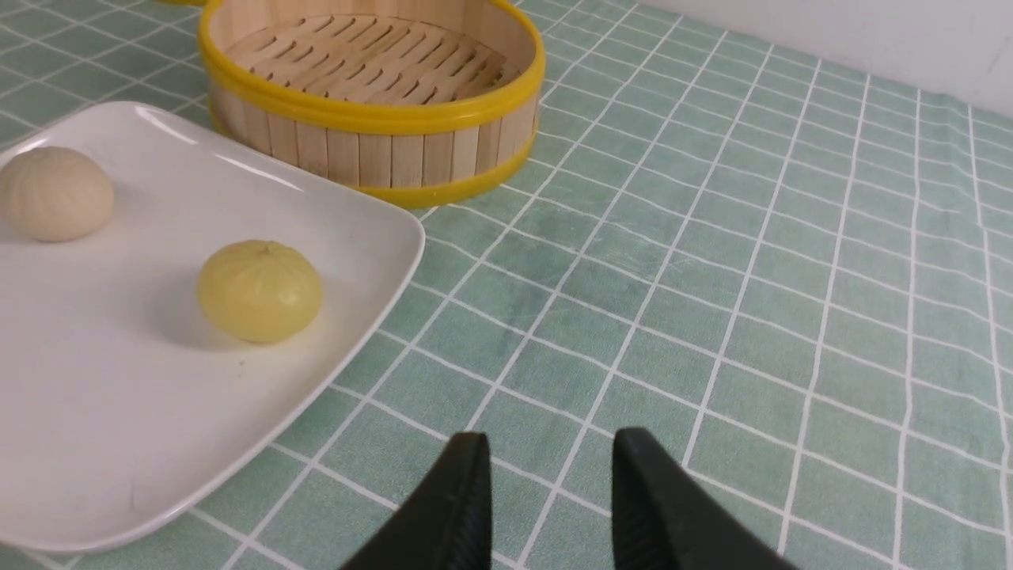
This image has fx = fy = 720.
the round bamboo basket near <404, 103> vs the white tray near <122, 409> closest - The white tray
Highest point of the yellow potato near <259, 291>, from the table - 4.7 cm
